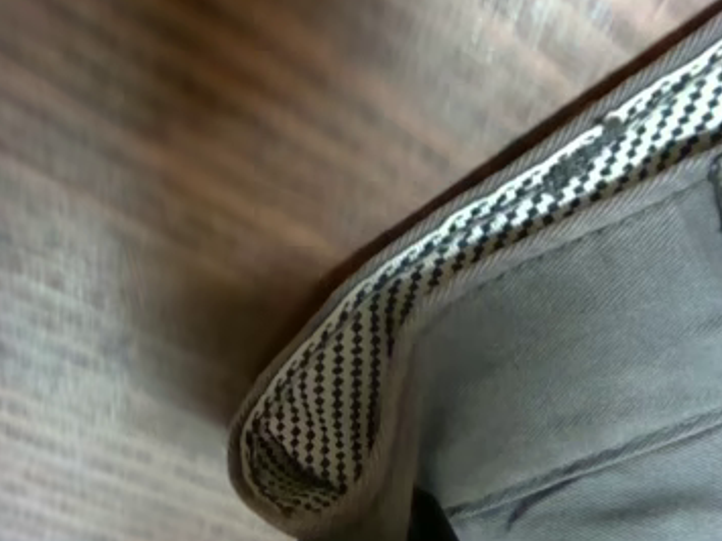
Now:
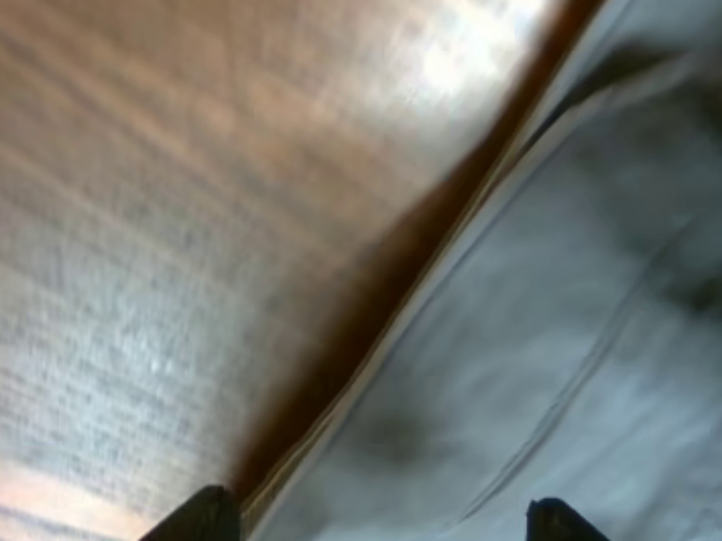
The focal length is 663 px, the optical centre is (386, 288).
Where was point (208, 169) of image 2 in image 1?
out of view
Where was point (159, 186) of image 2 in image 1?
out of view
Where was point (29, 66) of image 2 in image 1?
out of view
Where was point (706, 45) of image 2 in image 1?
out of view
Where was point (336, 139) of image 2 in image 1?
out of view
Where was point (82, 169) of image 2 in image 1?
out of view
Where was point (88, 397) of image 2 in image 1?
out of view
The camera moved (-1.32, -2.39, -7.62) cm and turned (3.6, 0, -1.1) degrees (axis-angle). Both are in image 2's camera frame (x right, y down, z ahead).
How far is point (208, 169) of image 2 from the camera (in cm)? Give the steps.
In image 1: out of view, so can't triangulate
Depth by eye ≈ 13.1 cm
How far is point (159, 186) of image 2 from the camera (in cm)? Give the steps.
In image 1: out of view, so can't triangulate
Depth by eye ≈ 13.1 cm
